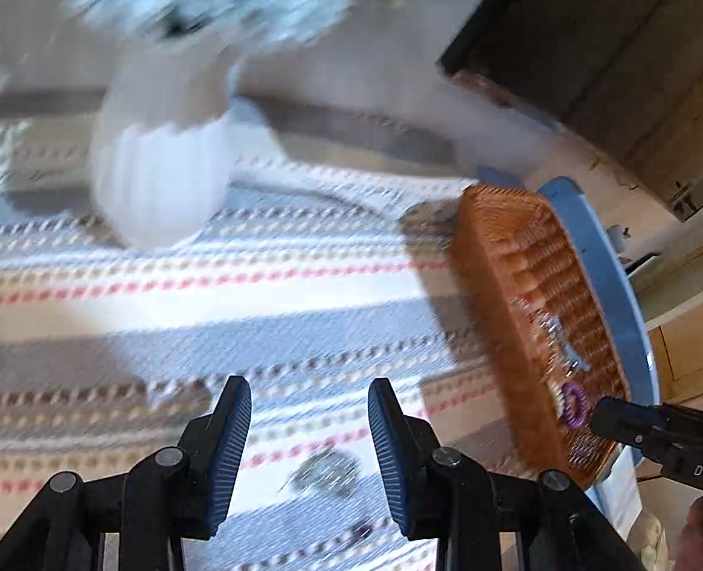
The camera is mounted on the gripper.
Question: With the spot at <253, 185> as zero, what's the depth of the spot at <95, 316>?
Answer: My estimate is -9.4 centimetres.

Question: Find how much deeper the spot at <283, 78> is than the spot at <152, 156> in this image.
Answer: About 13.0 centimetres.

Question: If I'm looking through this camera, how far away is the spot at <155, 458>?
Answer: I'd estimate 7.0 centimetres.

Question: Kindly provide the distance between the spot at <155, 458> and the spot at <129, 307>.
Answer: Just about 17.5 centimetres.

